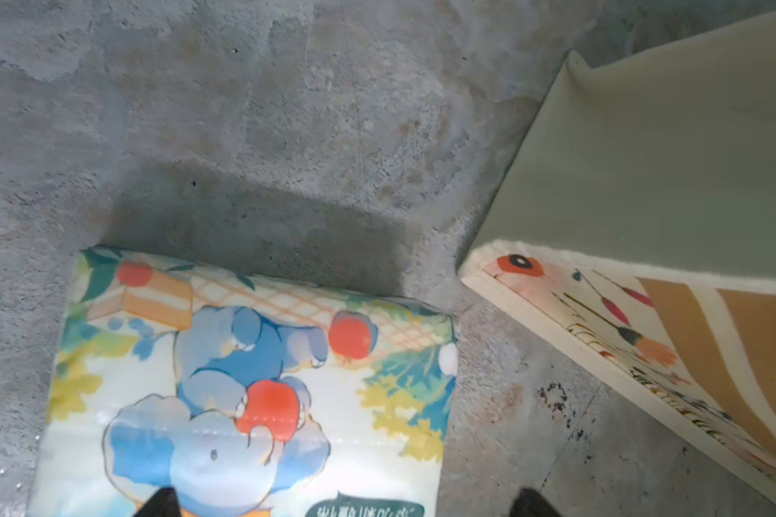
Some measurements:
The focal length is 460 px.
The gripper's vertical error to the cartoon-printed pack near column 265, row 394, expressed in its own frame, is 23mm down.
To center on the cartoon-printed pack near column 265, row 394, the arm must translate left.
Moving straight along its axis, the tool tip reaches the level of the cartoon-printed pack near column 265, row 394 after 53mm.
